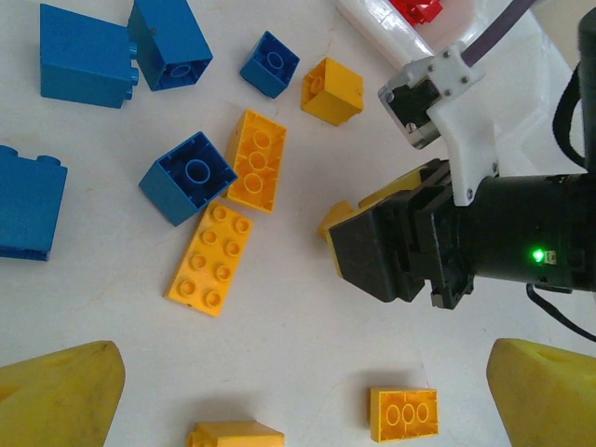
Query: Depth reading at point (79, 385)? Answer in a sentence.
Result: It's 0.079 meters away.
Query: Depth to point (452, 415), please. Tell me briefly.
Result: Roughly 0.317 meters.
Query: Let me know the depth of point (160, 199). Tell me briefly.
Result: Maybe 0.197 meters.
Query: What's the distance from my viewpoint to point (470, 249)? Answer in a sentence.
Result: Point (470, 249) sits about 0.190 meters away.
